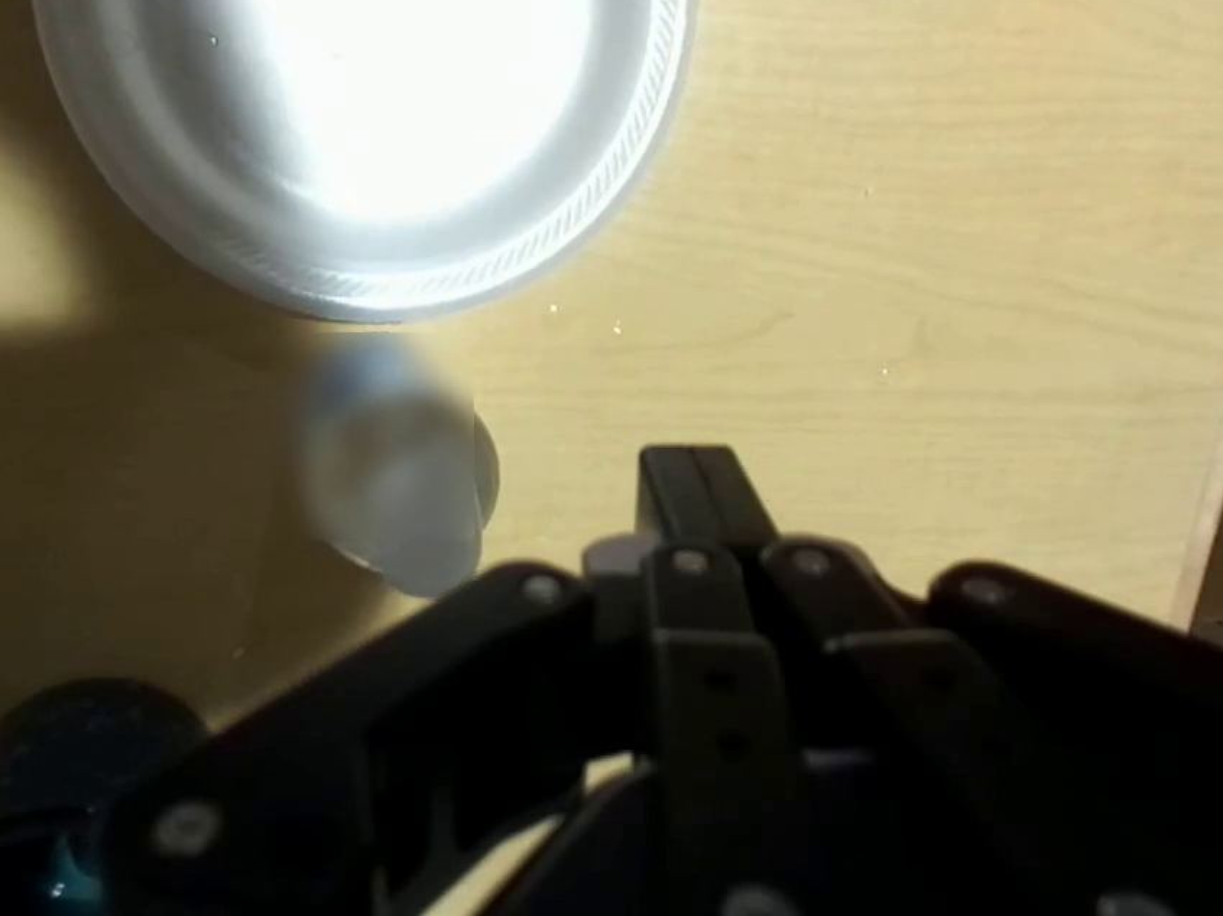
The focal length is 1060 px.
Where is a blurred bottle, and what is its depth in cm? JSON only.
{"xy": [392, 468], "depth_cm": 29.6}
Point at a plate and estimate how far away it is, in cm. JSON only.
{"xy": [370, 93], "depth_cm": 37.5}
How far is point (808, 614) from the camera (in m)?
0.117
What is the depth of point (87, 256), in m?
0.367
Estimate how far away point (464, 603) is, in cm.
11.9
